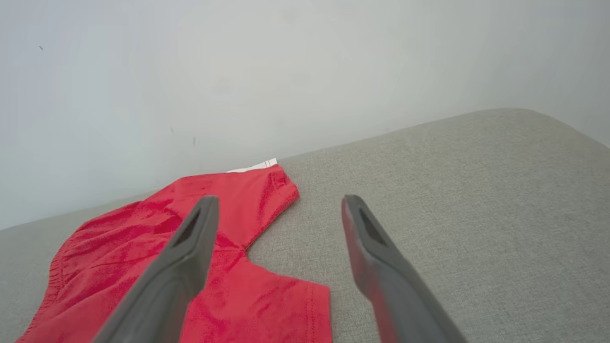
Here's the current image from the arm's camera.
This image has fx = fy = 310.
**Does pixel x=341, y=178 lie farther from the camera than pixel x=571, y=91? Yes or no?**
no

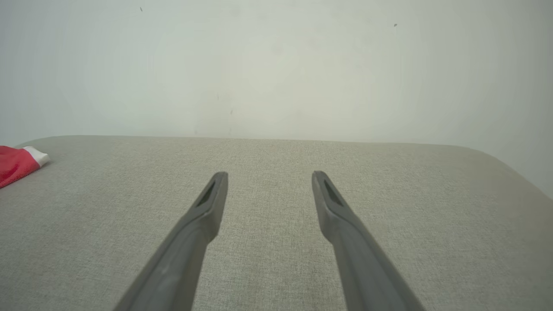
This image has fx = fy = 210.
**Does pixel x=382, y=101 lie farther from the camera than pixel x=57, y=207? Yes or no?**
yes

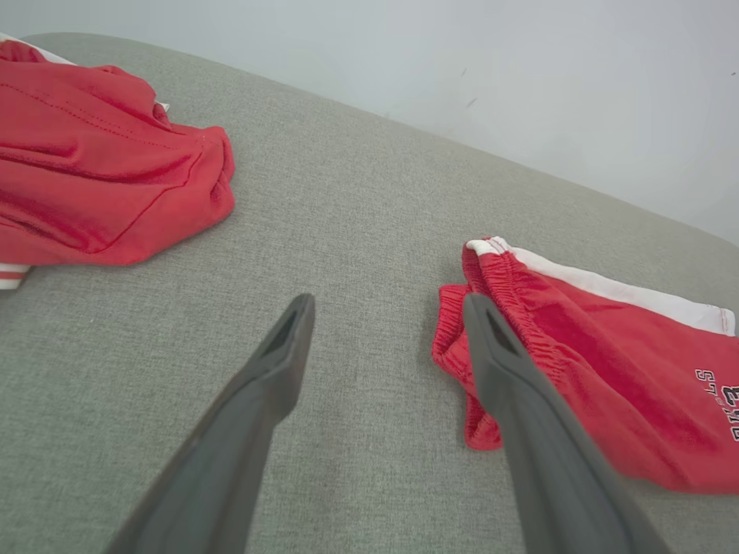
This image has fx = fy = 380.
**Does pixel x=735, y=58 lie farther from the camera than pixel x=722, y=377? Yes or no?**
yes

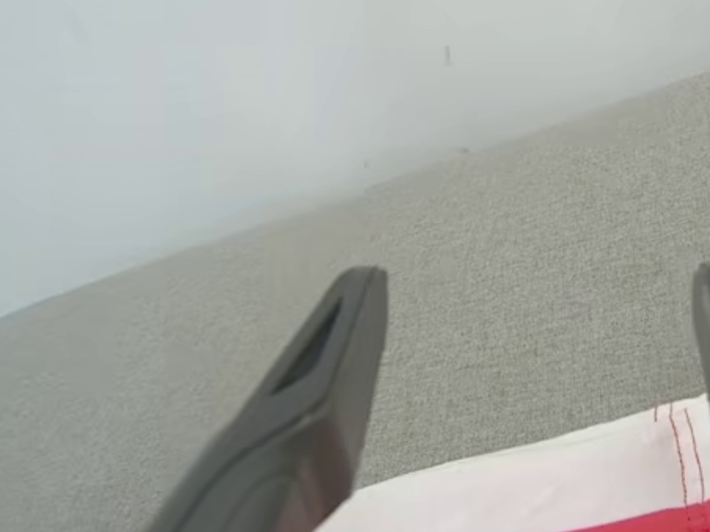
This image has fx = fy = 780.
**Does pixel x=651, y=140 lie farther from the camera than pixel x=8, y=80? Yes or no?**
no

